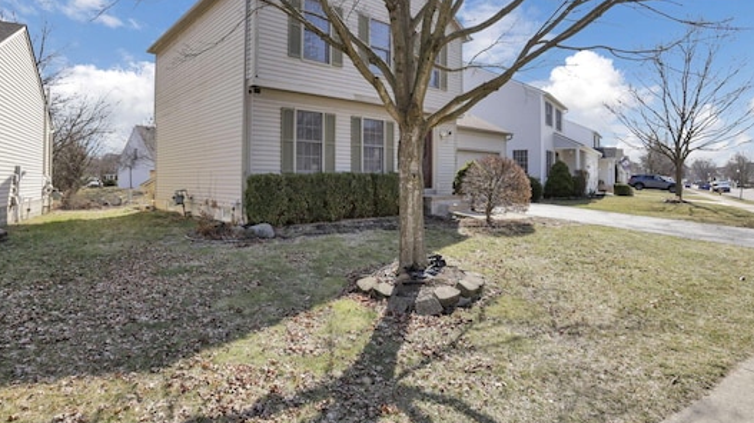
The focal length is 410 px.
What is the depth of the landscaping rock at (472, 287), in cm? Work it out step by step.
Endpoints: (456, 285), (484, 285)
True span ≈ 34.3 cm
Span in the image = 484 - 456 = 28 px
Depth = focal length · true span / span in the image = 410 · 34.3 / 28 = 502.2 cm
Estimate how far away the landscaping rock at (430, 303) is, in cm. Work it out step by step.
Endpoints: (414, 307), (443, 307)
True span ≈ 32.0 cm
Span in the image = 443 - 414 = 29 px
Depth = focal length · true span / span in the image = 410 · 32.0 / 29 = 452.4 cm
